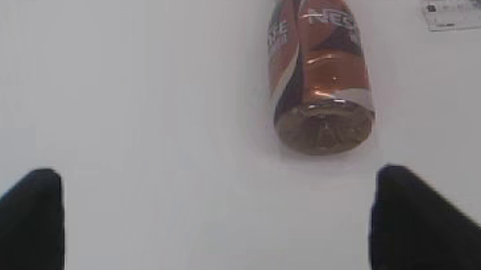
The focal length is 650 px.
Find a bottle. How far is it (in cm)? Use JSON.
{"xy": [316, 63], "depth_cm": 36.1}
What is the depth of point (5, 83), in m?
0.430
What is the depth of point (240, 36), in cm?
44.7
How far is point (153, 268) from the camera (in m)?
0.348
